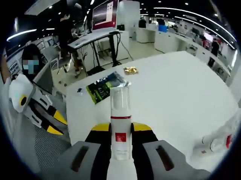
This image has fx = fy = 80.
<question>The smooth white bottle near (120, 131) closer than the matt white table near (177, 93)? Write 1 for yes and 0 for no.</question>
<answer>1</answer>
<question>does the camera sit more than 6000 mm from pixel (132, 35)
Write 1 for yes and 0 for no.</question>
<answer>0</answer>
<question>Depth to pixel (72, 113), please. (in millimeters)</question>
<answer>245 mm</answer>
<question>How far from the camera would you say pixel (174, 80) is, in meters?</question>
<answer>0.324 m</answer>
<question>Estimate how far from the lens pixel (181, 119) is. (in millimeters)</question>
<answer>196 mm</answer>
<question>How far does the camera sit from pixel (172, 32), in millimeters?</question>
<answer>2669 mm</answer>
